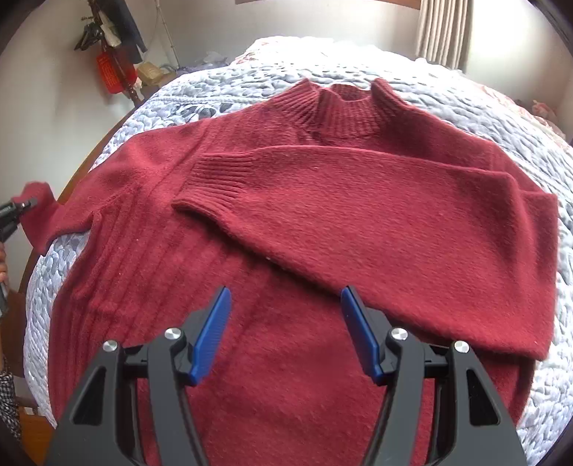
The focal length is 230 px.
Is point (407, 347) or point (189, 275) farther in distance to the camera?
point (189, 275)

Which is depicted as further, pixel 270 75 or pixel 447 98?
pixel 270 75

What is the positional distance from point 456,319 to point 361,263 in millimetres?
80

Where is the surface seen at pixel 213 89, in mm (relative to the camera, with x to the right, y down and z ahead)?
(-123, -242, 315)

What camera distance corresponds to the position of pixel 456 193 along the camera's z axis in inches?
5.85

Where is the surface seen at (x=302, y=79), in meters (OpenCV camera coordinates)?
(0.021, -0.193, 0.239)

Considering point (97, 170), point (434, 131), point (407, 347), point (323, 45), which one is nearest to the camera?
point (407, 347)

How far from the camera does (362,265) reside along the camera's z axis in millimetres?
142

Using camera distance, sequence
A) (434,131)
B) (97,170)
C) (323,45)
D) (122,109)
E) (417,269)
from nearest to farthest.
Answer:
(417,269), (434,131), (97,170), (323,45), (122,109)

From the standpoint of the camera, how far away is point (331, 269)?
144mm

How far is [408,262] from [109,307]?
9.99 inches

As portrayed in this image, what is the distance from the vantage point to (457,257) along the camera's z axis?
131 mm

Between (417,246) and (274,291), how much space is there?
0.107m

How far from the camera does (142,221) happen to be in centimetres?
19.4

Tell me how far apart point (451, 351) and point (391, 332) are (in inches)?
1.07

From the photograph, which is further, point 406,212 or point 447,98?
point 447,98

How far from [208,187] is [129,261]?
0.352 ft

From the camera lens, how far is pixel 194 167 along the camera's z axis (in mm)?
223

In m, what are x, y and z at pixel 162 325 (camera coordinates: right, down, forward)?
(-0.097, 0.072, 0.148)

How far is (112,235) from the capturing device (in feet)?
0.614

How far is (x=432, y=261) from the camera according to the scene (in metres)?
0.136

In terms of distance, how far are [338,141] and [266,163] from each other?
74mm

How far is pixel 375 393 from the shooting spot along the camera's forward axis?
108 millimetres
